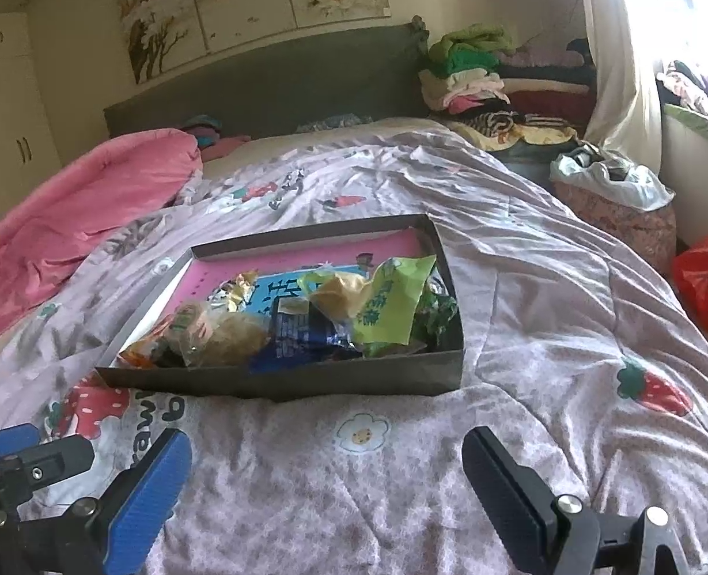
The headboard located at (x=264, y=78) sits one hundred eighty-seven centimetres from the camera.
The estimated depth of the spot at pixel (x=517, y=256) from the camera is thirty-three centimetres.
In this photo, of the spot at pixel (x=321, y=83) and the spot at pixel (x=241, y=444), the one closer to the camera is the spot at pixel (x=241, y=444).
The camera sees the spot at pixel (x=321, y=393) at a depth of twenty-three centimetres.
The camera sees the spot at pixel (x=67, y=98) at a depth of one hundred eighty-three centimetres.
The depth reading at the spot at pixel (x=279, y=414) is twenty-three centimetres.
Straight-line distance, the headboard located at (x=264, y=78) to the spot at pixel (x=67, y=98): one hundred seventy-four centimetres.
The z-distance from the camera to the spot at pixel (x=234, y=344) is twenty-four centimetres.
